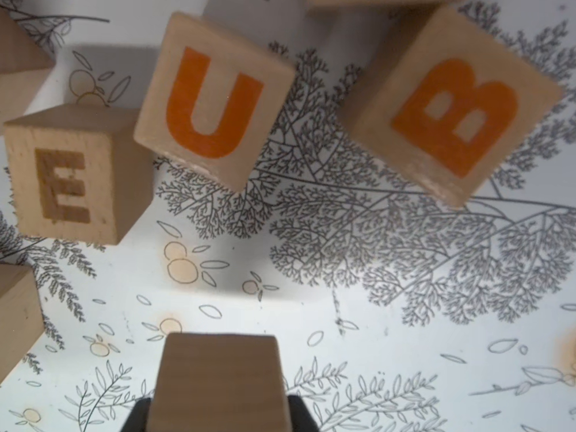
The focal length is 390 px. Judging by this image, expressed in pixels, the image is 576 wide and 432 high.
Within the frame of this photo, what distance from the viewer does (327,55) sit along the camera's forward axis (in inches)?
4.31

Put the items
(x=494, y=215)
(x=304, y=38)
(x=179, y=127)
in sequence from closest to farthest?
(x=179, y=127) → (x=304, y=38) → (x=494, y=215)

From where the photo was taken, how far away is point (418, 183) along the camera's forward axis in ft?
0.31

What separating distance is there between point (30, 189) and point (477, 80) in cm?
10.7

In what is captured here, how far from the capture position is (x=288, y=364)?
0.492 feet

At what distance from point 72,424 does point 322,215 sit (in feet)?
0.48

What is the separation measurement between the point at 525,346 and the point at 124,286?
0.450 feet

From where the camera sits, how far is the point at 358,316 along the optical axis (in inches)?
5.57

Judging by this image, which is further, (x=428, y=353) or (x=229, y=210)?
(x=428, y=353)

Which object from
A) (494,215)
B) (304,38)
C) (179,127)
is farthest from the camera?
(494,215)

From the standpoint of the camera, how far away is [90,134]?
87 millimetres

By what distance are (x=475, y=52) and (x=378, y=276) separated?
7.2 cm

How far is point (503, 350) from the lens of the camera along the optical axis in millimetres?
146

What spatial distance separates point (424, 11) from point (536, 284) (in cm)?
9.0

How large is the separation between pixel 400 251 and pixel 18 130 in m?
0.12

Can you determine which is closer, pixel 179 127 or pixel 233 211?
pixel 179 127

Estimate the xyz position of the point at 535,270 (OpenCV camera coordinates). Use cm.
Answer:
(7.2, 1.5, 13.5)

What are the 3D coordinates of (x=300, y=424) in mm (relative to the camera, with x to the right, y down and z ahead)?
(2, 42, 87)

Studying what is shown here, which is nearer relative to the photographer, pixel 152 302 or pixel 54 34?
pixel 54 34

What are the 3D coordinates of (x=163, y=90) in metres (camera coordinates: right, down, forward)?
(-0.029, -0.027, 0.084)

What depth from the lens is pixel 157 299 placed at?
0.458 feet

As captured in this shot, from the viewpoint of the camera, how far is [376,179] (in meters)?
0.12

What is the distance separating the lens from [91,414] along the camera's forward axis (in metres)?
0.16
